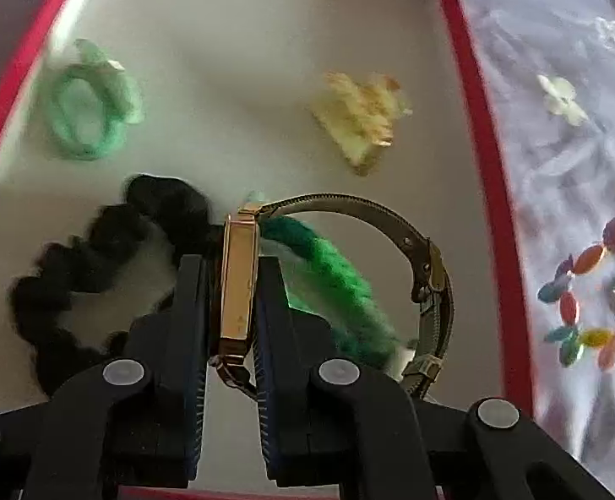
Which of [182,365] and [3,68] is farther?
[3,68]

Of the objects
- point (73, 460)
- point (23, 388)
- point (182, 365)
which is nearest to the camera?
point (73, 460)

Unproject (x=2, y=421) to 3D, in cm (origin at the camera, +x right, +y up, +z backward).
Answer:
(-4.7, -3.1, -7.2)

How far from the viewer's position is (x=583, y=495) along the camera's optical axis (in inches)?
2.36

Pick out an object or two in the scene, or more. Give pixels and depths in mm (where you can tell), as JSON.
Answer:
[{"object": "gold wristwatch", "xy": [241, 286], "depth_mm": 113}, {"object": "red-rimmed white tray", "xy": [484, 126], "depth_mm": 240}, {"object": "yellow clip", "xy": [361, 113], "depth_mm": 218}, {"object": "bracelet", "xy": [602, 261]}, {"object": "black scrunchie", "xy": [83, 261], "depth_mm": 158}, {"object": "mint hair tie", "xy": [87, 109]}]

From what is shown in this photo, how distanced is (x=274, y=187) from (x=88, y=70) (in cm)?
9.1

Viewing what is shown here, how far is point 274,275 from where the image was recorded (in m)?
0.11

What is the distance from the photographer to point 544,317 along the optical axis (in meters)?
0.23

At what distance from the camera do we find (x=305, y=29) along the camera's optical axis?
258 millimetres

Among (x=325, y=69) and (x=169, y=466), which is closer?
(x=169, y=466)

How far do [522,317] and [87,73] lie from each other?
0.20 metres

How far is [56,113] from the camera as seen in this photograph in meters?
0.19

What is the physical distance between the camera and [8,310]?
0.519 ft

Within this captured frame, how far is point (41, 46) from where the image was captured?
0.19m

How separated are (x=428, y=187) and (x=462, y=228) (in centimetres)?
2.6

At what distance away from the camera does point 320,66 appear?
0.25 m

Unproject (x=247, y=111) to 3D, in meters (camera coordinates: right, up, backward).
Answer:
(-0.027, 0.062, -0.226)

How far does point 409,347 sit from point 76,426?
145 millimetres
